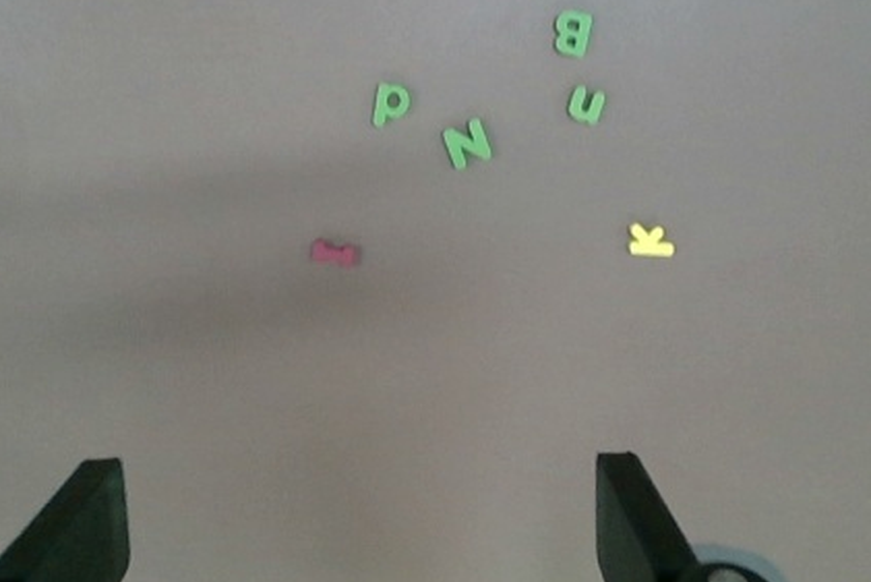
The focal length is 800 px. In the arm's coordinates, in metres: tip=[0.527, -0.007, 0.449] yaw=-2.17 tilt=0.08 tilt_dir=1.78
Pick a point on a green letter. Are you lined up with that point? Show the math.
Green letter: at (460, 146)
Where the gripper would land: (428, 154)
Offset right in the picture ≈ 0.023 m
Offset up in the picture ≈ 0.007 m
Picture right, in the arm's axes = (cos(yaw), sin(yaw)) = (cos(-2.17), sin(-2.17)) = (-0.564, -0.826)
Picture up, in the arm's axes = (-sin(yaw), cos(yaw)) = (0.826, -0.564)
Move = offset right * picture right + offset up * picture up = 0.023 * (-0.564, -0.826) + 0.007 * (0.826, -0.564) = (-0.007, -0.023) m
Goal = tip + move = (0.527, -0.007) + (-0.007, -0.023) = (0.520, -0.030) m
Distance to move = sqrt((-0.007)^2 + (-0.023)^2) = 0.024 m
Lined up (within 0.02 m)? 0.024 >= 0.02, so no
